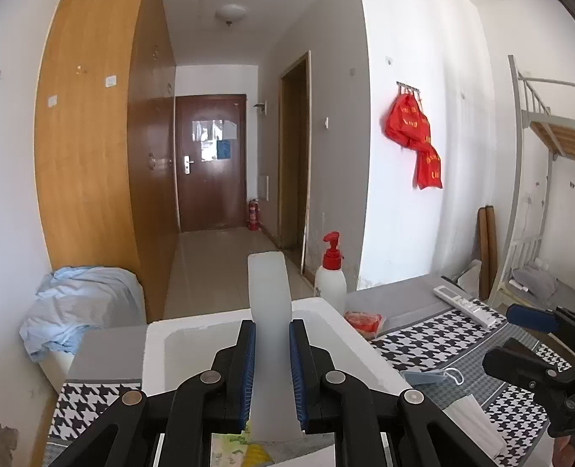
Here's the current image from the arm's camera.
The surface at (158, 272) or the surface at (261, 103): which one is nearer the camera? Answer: I'd say the surface at (158, 272).
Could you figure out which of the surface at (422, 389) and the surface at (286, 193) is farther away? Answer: The surface at (286, 193) lies farther out.
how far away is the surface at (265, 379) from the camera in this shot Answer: Looks like 0.11 m.
